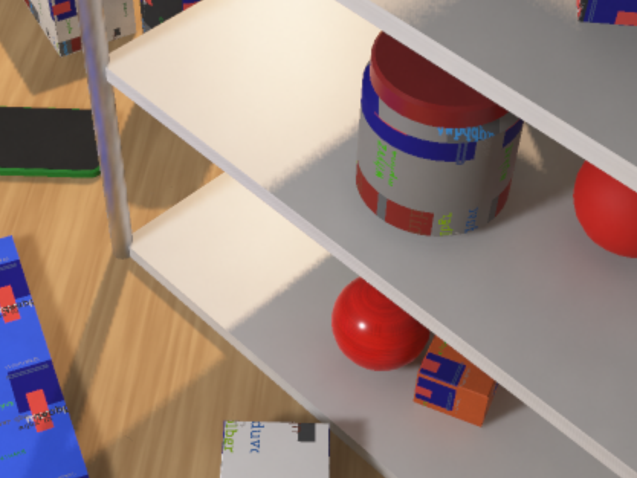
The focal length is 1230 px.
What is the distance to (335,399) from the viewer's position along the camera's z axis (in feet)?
2.664

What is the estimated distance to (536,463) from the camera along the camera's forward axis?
2.575 ft

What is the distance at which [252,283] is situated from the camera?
0.874 metres

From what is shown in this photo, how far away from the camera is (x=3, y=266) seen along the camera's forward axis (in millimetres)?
878

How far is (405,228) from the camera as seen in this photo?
2.203ft

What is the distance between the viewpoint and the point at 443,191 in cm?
64.4

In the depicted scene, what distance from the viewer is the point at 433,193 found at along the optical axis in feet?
2.118
